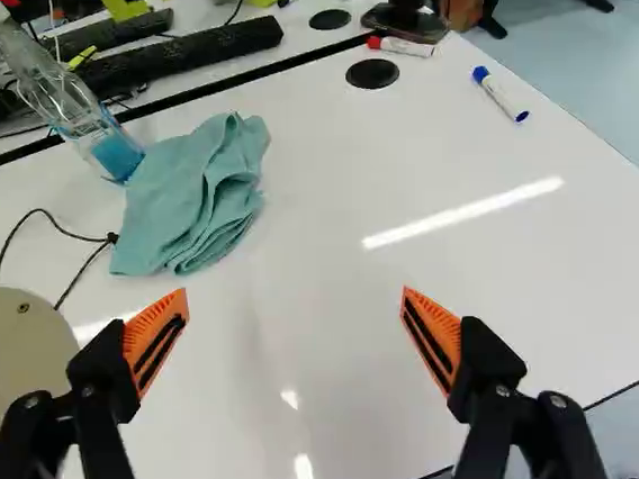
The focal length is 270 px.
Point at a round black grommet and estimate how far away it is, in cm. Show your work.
Pixel: (372, 74)
Edge pixels: (345, 74), (398, 74)
Size in the image = 398 − 345 = 53 px
Real size ≈ 8.9 cm
Depth = focal length × real size / size in the image = 270 × 8.9 / 53 = 45.3 cm
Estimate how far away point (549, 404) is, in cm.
9.8
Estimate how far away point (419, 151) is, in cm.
36.5
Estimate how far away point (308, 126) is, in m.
0.423
